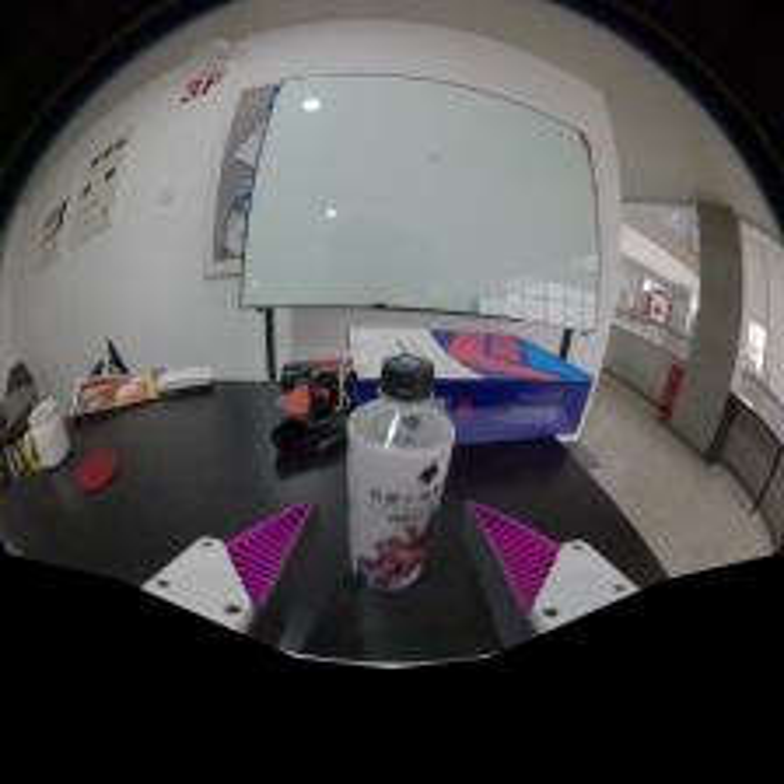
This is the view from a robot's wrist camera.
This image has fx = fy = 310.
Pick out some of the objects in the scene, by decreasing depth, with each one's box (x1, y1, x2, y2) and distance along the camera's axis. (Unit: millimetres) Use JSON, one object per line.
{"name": "whiteboard", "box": [242, 77, 598, 332], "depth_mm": 745}
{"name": "black and red device", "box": [273, 360, 357, 452], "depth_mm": 475}
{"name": "blue cardboard box", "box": [350, 329, 592, 444], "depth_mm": 421}
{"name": "plastic bottle", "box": [346, 354, 455, 588], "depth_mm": 164}

